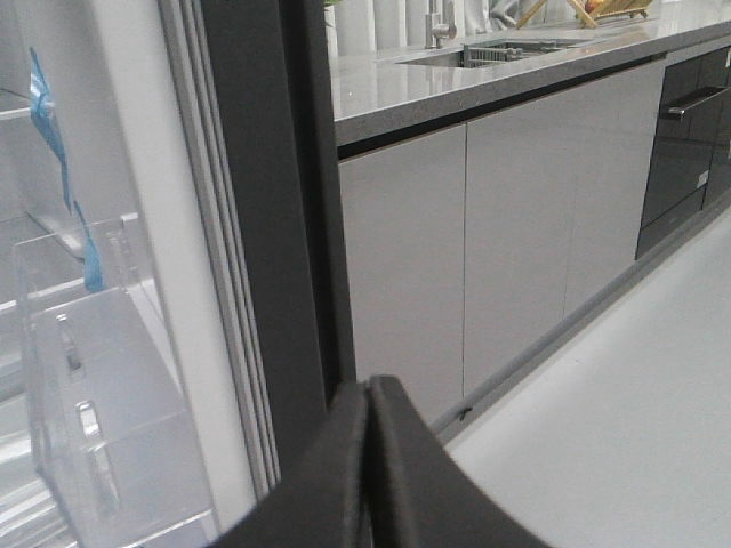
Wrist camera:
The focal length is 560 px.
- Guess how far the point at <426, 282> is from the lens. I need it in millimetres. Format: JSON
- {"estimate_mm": 1045}
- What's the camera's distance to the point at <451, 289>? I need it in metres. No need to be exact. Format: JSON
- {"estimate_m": 1.11}
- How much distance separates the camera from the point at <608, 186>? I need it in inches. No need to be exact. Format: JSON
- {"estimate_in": 60}
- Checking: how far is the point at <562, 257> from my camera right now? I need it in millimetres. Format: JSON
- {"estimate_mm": 1420}
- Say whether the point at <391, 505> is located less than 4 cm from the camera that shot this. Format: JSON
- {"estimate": false}
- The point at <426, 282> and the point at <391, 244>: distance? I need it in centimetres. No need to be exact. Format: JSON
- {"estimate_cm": 14}
